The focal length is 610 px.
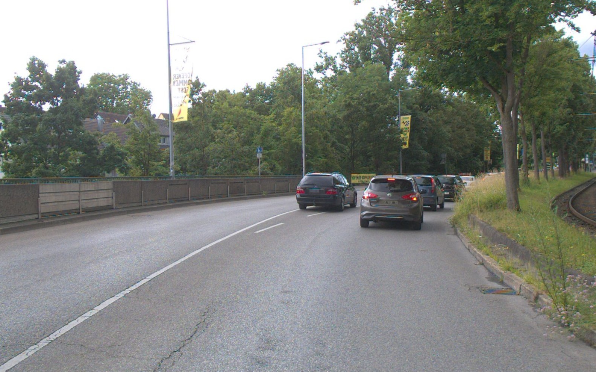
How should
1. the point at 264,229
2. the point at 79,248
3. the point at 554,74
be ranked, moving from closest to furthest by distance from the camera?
the point at 79,248, the point at 264,229, the point at 554,74

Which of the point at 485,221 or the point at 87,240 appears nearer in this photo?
the point at 87,240

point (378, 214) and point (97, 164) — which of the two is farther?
point (97, 164)

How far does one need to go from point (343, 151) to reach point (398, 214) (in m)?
50.7

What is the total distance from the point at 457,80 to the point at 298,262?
9856 millimetres

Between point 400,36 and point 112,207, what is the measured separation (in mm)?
10589

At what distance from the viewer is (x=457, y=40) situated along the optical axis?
16.4 meters

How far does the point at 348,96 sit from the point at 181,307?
6238 cm

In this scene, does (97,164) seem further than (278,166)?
No

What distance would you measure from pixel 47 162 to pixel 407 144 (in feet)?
152

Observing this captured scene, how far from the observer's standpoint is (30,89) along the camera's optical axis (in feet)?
103

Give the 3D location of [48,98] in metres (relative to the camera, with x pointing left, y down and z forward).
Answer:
(12.55, -4.19, 30.42)

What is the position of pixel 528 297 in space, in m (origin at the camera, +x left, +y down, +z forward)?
(-3.11, 1.44, 8.25)

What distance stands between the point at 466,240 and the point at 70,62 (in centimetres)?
2453

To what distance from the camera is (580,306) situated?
6.24 m

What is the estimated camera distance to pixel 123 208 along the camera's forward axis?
68.0ft

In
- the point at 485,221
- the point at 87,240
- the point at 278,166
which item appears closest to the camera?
the point at 87,240

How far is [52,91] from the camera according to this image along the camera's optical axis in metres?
30.5

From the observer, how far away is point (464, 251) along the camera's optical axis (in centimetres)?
1286

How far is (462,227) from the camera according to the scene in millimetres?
15969

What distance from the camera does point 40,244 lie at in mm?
12278

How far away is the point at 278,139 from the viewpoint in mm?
56673

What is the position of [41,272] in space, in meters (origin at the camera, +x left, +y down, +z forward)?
(3.88, 1.24, 9.19)
